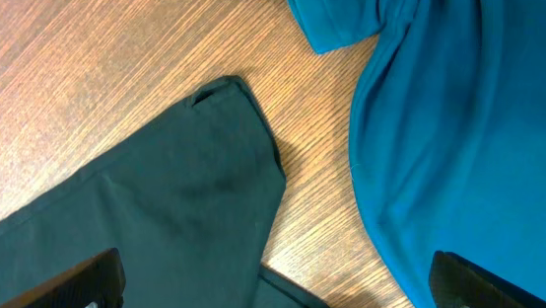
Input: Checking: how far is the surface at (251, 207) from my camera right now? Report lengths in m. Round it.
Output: About 0.25 m.
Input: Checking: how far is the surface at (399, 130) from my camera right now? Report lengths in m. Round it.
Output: About 0.22 m.
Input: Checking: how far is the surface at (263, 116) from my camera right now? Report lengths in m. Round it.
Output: About 0.25 m.
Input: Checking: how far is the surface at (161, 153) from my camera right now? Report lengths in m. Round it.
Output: About 0.27 m.
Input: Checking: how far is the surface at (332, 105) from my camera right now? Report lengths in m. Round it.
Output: About 0.23 m.
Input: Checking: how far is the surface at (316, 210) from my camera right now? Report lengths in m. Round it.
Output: About 0.24 m.
